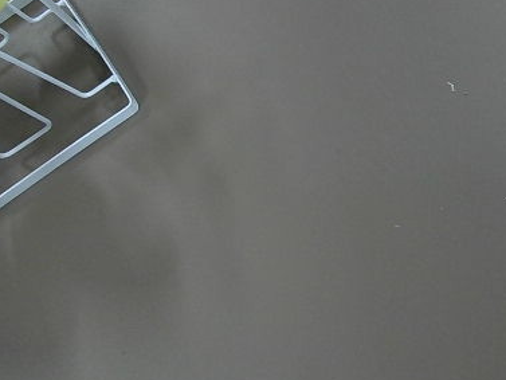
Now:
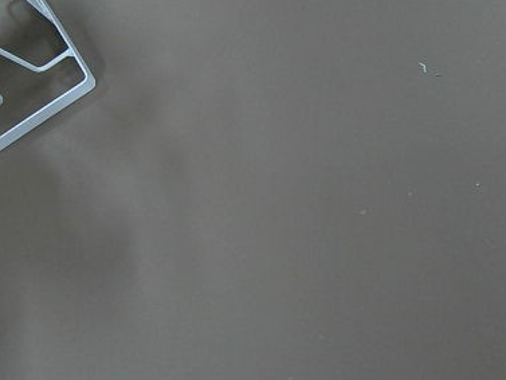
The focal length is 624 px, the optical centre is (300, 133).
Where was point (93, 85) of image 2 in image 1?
[136, 109]
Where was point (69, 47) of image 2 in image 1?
[113, 74]
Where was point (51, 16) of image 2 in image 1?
[95, 44]
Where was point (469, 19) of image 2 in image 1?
[493, 39]
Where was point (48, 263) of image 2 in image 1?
[98, 279]
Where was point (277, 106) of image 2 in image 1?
[311, 126]
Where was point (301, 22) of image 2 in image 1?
[332, 45]
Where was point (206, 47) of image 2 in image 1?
[242, 71]
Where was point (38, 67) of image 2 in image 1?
[83, 93]
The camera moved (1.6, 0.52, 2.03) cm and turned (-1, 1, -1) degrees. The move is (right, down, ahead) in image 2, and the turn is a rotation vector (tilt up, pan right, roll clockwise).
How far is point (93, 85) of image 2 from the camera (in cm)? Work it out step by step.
Match in image 1: (136, 109)
Lens distortion: small
Without the rotation = (136, 109) rotated by (1, -1, 1) degrees = (125, 95)
Shift in x = 125 - 93 = 32 px
Pixels from centre = 125 - 300 = -175 px
Depth = (focal length * move right - pixels from centre * move ahead) / shift = (624 * 1.6 - (-175) * 2.03) / 32 = (998.4 - (-355.25)) / 32 = 1353.65 / 32 = 42.3 cm
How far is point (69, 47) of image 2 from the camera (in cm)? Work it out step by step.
Match in image 1: (113, 74)
Lens distortion: small
Without the rotation = (113, 74) rotated by (1, -1, 1) degrees = (102, 59)
Shift in x = 102 - 69 = 33 px
Pixels from centre = 102 - 300 = -198 px
Depth = (focal length * move right - pixels from centre * move ahead) / shift = (624 * 1.6 - (-198) * 2.03) / 33 = (998.4 - (-401.94)) / 33 = 1400.34 / 33 = 42.4 cm
